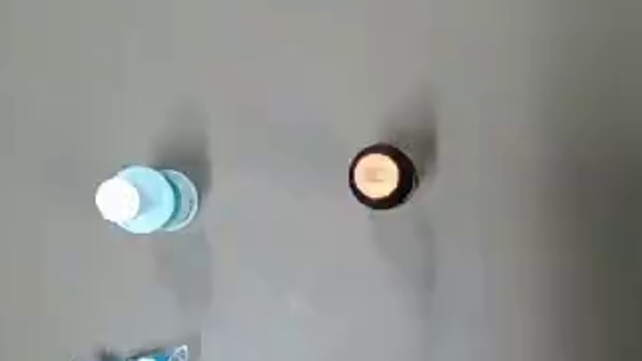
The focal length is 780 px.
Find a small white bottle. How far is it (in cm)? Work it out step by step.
Pixel: (142, 198)
Edge pixels: (147, 168), (147, 232)
Size in pixels = 232 - 168 = 64 px
Physical size ≈ 4.4 cm
Depth = focal length × physical size / size in pixels = 780 × 4.4 / 64 = 53.6 cm
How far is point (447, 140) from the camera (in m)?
0.589
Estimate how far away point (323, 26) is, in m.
0.581
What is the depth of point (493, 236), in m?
0.596
